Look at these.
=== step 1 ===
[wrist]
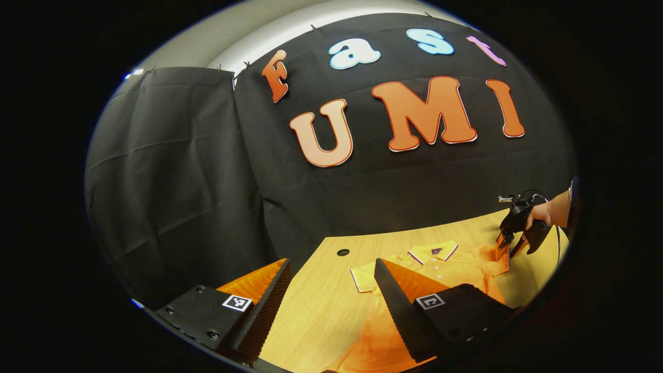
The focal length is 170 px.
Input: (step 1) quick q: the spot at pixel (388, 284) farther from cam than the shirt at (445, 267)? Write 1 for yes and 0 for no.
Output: 0
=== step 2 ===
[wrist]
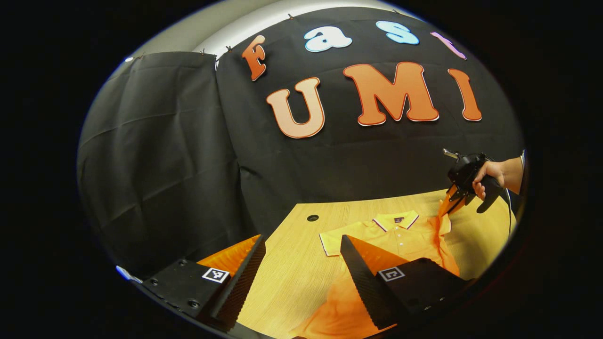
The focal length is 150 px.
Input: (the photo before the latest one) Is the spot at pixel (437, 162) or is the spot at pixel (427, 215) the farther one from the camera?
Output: The spot at pixel (427, 215) is deeper.
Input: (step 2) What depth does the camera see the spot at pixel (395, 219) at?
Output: 0.49 meters from the camera.
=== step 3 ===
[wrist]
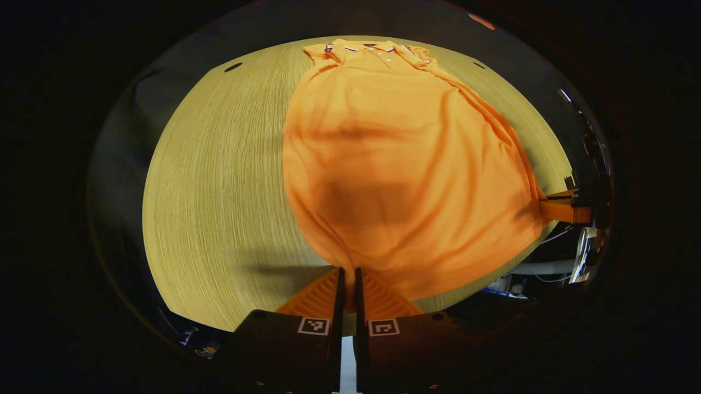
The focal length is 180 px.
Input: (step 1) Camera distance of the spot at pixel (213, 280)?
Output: Somewhere near 0.52 meters.
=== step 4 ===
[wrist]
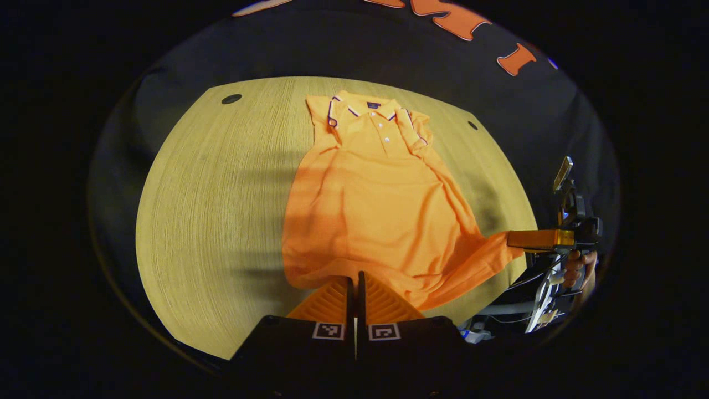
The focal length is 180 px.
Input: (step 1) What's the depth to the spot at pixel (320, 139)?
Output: 0.74 meters, roughly.
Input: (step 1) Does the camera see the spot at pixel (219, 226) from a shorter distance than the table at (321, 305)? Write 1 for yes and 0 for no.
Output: 0
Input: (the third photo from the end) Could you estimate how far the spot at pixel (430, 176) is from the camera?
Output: It's 0.54 meters away.
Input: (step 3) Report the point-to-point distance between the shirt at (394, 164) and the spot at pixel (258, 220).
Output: About 0.15 meters, straight-line.
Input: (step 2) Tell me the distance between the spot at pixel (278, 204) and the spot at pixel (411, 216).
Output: I get 0.72 meters.
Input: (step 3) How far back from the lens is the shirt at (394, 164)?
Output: Somewhere near 0.17 meters.
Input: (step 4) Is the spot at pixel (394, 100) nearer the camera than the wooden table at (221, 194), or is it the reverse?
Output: The wooden table at (221, 194), it seems.
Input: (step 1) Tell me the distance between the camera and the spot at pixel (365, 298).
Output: That's 0.37 meters.
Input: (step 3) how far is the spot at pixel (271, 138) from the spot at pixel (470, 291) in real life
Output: ~0.31 meters
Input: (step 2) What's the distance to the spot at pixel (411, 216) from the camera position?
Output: Roughly 0.45 meters from the viewpoint.
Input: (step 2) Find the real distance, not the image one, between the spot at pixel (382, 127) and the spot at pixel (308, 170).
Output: approx 0.44 meters
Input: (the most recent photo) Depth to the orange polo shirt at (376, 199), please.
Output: I'd estimate 0.26 meters.
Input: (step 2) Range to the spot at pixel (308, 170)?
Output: 0.78 meters from the camera.
